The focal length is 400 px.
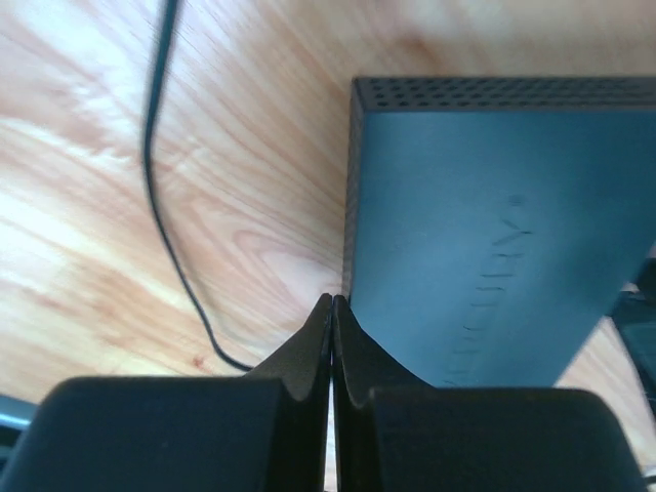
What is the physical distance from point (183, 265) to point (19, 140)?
63mm

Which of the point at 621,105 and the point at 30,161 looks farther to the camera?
the point at 30,161

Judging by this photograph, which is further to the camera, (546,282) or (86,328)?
(86,328)

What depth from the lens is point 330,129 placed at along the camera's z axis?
11.9 cm

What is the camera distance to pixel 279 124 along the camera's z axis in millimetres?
117

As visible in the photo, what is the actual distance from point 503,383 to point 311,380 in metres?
0.134

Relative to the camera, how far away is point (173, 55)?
10.2 cm

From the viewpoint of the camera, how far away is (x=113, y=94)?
10.8 centimetres

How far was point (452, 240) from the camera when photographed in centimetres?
11.7

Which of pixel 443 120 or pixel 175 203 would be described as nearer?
pixel 443 120

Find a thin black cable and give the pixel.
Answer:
[156,208]

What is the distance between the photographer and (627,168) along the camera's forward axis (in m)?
0.105

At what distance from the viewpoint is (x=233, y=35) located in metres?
0.100

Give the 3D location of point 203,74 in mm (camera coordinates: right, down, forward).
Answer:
(-35, -47, 106)

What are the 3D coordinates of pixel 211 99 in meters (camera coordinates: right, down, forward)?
(-0.034, -0.041, 0.111)

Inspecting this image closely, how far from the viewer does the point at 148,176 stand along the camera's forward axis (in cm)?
12.5

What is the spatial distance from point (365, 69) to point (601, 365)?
0.716 ft

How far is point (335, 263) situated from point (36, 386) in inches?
6.62
